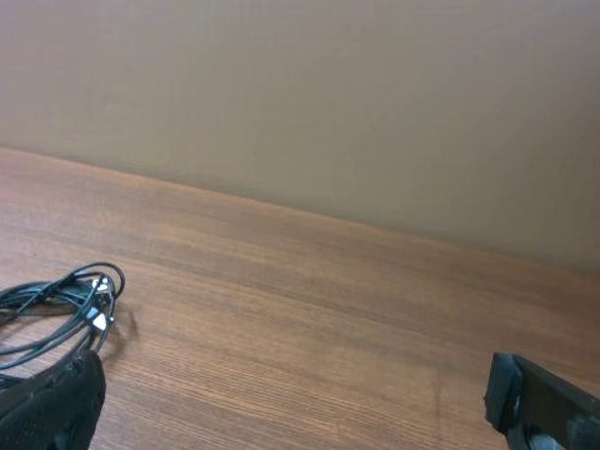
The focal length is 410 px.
Input: At what distance from the camera does point (170, 163) appear?
Output: approx. 26.5 inches
Input: Identify whichever of point (571, 145) and point (199, 408) lies farther from the camera.
Output: point (571, 145)
Input: How much is the distance from point (335, 34) to point (170, 163)?
Output: approx. 13.1 inches
